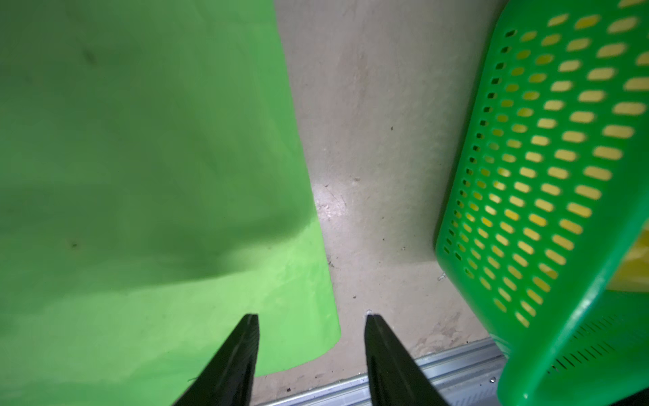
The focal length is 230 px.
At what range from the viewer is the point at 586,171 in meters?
0.097

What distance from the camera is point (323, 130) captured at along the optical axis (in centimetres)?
13.1

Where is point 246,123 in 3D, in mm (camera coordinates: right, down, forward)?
(-36, -35, 112)

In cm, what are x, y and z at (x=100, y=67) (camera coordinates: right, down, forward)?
(-8.5, -4.8, 8.8)

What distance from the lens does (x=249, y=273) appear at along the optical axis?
13.8 cm

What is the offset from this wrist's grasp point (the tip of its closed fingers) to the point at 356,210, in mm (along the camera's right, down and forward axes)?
(26, -42, 63)

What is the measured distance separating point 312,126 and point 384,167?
5.6 cm

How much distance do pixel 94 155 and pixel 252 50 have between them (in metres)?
0.080

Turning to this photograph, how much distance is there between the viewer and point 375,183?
15.5 centimetres

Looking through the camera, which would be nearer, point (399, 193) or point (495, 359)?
point (399, 193)

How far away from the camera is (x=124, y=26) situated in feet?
0.280

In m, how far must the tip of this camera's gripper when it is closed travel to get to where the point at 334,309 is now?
0.087

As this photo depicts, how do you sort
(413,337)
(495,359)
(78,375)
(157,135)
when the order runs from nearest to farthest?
(157,135)
(78,375)
(413,337)
(495,359)

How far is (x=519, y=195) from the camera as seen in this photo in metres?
0.124

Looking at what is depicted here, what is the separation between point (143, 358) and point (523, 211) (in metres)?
0.226

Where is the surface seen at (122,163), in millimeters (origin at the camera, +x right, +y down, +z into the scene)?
(-87, -15, 101)

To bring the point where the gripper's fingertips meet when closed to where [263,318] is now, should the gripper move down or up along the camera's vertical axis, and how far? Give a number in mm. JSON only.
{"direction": "down", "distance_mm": 24}

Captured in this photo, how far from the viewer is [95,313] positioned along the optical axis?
0.115 meters

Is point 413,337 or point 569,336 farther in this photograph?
point 413,337

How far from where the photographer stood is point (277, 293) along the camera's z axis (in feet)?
0.486

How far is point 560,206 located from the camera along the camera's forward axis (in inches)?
4.16

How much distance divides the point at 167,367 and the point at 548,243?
0.221m

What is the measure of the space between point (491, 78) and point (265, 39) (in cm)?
13.3

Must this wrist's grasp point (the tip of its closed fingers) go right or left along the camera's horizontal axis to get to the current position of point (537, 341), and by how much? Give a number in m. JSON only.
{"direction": "right", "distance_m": 0.106}

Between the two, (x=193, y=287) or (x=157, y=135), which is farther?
(x=193, y=287)

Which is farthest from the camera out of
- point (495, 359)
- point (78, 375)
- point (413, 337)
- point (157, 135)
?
point (495, 359)
